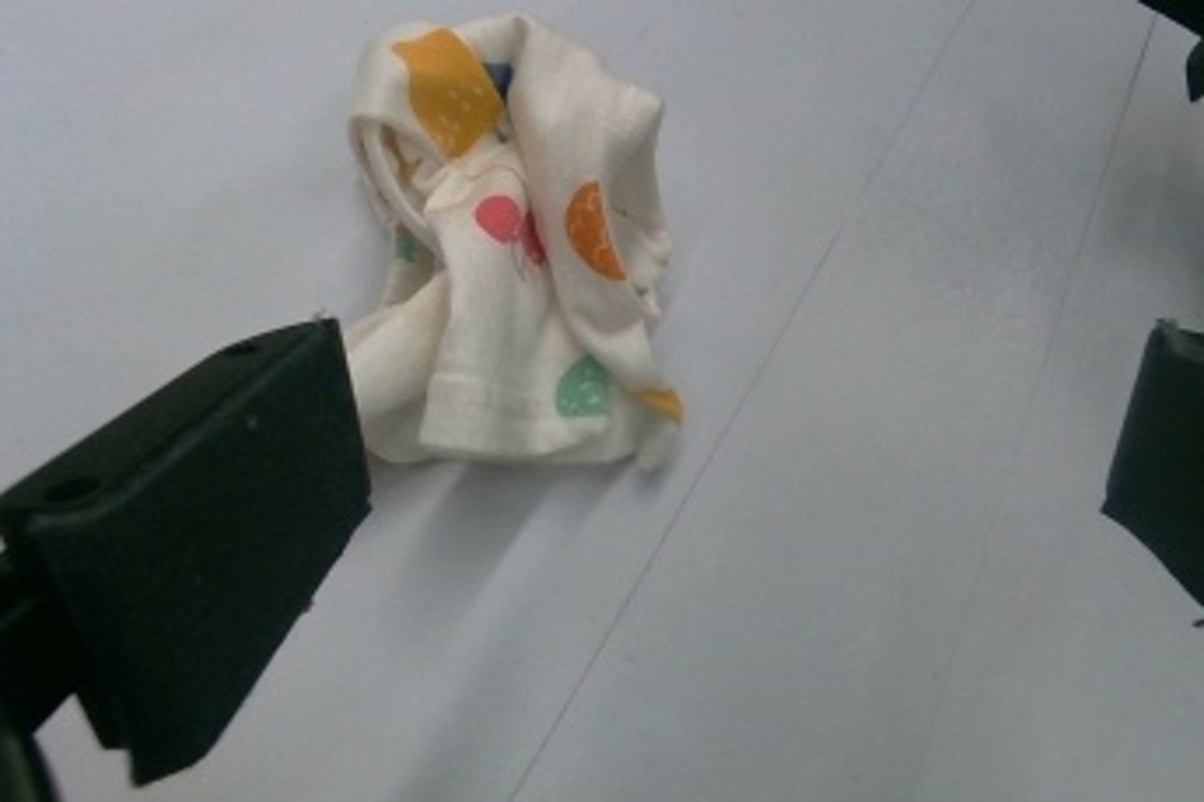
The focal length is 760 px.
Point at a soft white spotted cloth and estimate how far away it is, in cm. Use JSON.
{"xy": [502, 131], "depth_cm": 20.1}
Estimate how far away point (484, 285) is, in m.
0.171
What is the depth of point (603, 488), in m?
0.218
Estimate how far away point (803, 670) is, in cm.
21.0
